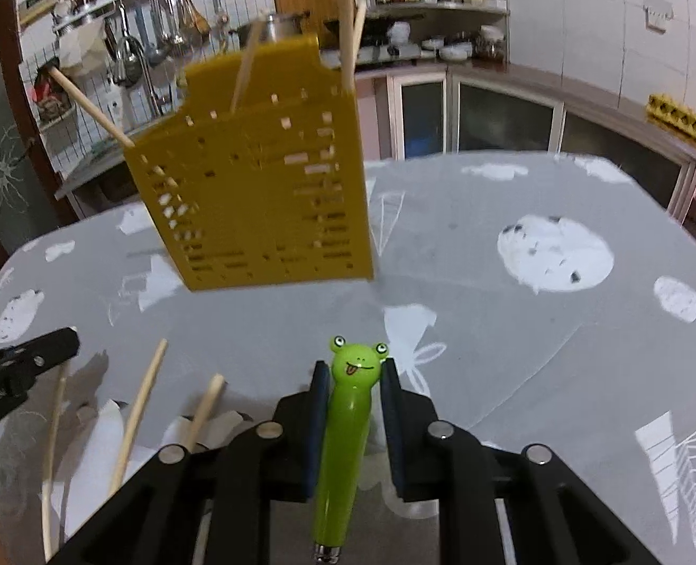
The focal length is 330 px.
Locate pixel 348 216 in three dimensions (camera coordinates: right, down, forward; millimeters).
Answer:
(0, -41, 200)

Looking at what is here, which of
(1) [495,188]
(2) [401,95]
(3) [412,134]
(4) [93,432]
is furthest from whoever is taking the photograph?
(3) [412,134]

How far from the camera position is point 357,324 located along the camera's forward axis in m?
0.201

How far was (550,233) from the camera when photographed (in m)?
0.241

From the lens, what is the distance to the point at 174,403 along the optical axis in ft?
0.561

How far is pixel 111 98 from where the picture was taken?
3.026 feet

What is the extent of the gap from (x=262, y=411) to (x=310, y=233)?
11.4cm

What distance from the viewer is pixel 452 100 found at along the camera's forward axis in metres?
1.203

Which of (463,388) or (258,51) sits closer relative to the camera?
(463,388)

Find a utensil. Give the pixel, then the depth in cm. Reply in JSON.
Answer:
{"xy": [344, 439], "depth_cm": 10.3}

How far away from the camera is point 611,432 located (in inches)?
4.71

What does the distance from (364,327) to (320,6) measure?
169.5 cm

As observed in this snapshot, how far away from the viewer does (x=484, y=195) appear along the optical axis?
0.938 ft

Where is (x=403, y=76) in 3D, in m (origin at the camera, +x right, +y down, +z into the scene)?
(0.212, -0.799, 1.072)

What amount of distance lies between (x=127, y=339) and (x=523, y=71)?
1.577m

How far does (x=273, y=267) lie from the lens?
0.750 feet

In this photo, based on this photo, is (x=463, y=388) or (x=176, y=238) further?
(x=176, y=238)

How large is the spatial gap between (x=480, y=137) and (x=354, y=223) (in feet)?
4.289
